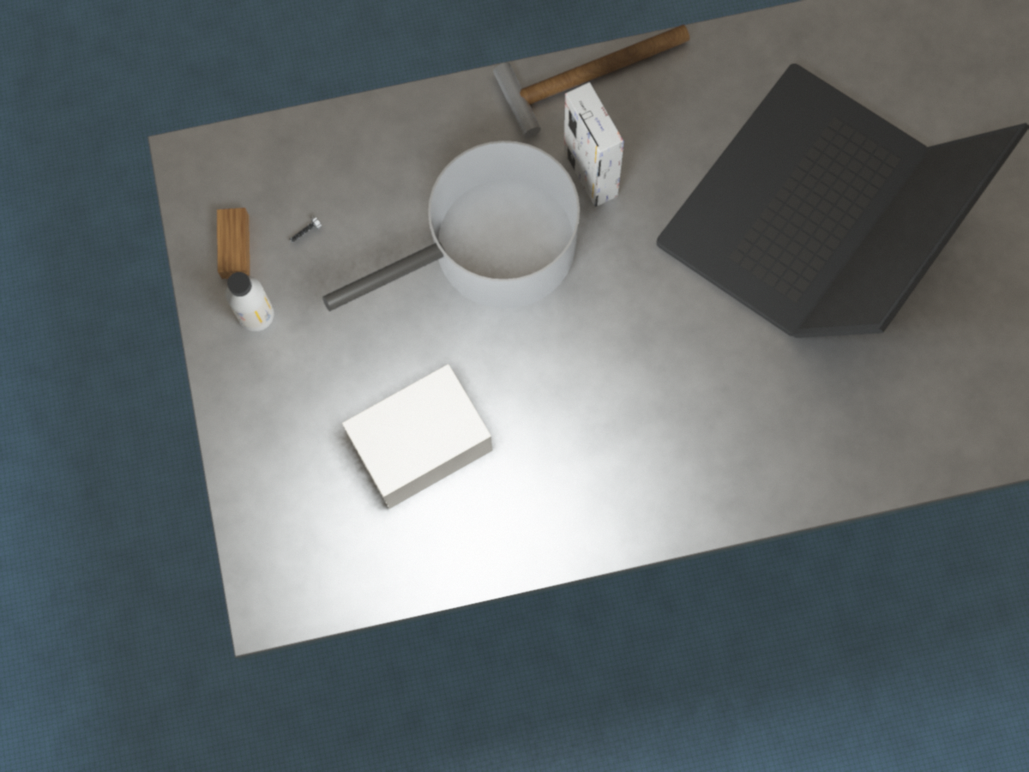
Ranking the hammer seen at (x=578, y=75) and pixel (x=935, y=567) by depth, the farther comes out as pixel (x=935, y=567).
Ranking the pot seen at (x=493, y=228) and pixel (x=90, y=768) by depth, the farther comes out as pixel (x=90, y=768).
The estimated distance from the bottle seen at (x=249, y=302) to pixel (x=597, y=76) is 0.6 m.
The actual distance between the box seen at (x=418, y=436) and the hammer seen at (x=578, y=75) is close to 0.6 m.
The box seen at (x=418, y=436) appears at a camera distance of 2.0 m.
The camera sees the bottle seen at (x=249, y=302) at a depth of 2.0 m.
